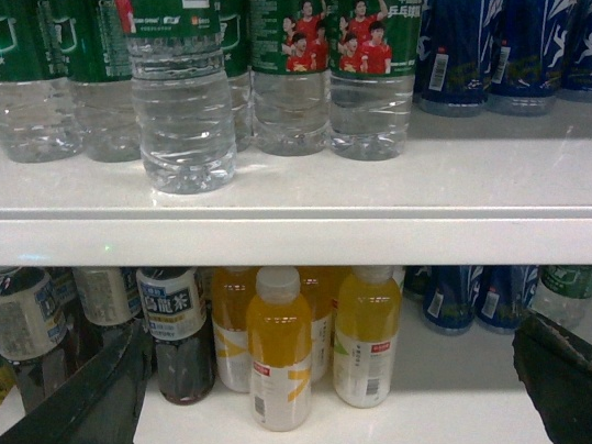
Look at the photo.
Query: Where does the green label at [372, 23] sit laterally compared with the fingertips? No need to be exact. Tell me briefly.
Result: Probably 0.04 m to the right.
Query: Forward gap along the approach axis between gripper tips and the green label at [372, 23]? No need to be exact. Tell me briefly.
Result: 0.24 m from the fingertips.
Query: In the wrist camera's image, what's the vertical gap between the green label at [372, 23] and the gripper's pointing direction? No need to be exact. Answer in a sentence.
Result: The green label at [372, 23] is 0.04 m up.
